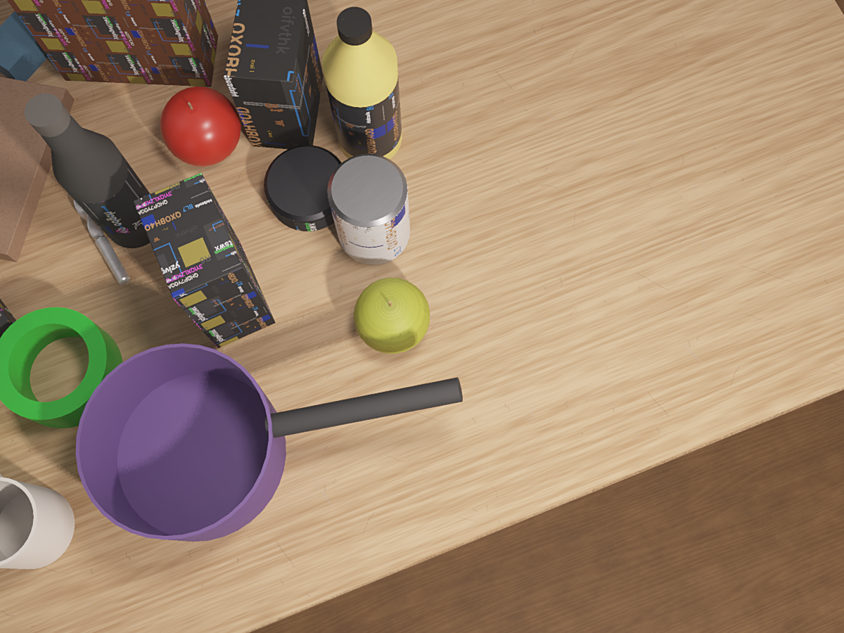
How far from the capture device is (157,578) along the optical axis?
33.16 inches

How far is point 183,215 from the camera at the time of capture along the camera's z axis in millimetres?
765

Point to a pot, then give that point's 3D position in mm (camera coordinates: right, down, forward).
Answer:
(203, 440), at (-211, 120, 874)

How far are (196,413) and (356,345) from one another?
0.17m

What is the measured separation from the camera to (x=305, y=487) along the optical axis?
86.5 cm

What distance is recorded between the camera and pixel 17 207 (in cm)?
92.4

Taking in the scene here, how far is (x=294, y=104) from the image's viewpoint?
2.858 feet

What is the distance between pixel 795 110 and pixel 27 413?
83.7 cm

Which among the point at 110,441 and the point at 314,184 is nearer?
the point at 110,441

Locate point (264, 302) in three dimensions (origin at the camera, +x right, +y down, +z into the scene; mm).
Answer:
(-150, -14, 861)

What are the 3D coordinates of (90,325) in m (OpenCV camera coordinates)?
(-0.316, 0.008, 0.863)

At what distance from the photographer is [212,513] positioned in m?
0.85

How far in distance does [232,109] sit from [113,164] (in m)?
0.16

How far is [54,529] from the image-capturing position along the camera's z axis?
0.81m

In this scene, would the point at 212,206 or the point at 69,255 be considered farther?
the point at 69,255

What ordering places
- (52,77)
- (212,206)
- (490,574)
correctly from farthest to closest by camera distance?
1. (490,574)
2. (52,77)
3. (212,206)

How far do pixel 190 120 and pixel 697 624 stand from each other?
4.409 ft

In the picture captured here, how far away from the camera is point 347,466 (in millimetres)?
870

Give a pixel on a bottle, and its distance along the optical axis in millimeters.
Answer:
[363, 87], 817 millimeters
